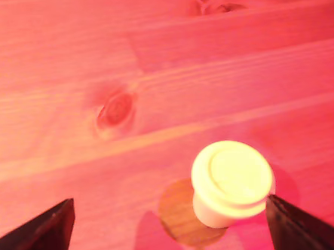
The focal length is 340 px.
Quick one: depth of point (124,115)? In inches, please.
8.2in
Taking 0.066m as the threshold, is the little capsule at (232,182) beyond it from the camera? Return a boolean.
true
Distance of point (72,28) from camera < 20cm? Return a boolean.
false
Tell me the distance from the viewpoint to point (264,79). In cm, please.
23.8cm
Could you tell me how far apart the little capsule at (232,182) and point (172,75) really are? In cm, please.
10.4cm
